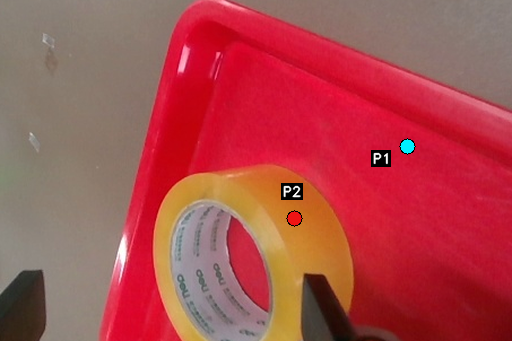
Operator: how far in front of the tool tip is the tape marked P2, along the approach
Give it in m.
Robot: About 0.054 m.
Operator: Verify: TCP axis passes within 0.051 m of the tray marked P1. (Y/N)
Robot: N
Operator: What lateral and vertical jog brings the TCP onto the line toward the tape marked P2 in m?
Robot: 0.055 m right and 0.007 m up to line up with the tape marked P2.
